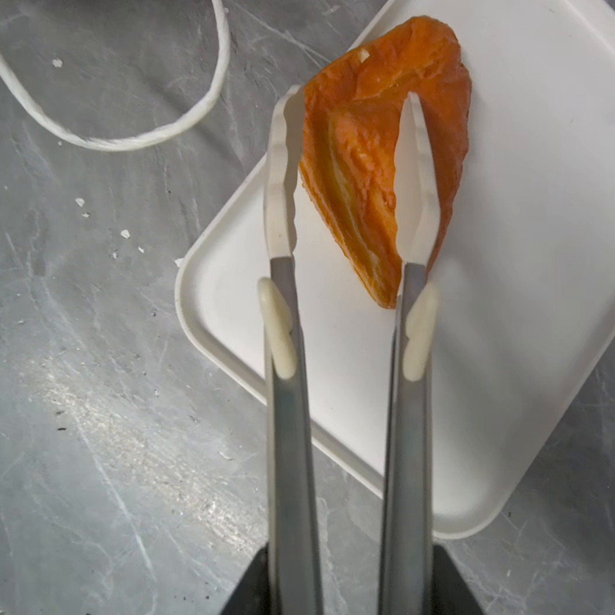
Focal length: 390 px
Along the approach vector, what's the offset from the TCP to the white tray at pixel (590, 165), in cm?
21.0 centimetres

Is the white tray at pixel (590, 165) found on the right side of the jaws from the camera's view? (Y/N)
Y

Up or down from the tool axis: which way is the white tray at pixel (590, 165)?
up

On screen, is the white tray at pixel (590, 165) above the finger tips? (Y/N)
Y

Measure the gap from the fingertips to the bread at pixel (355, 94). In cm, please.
19.9 centimetres

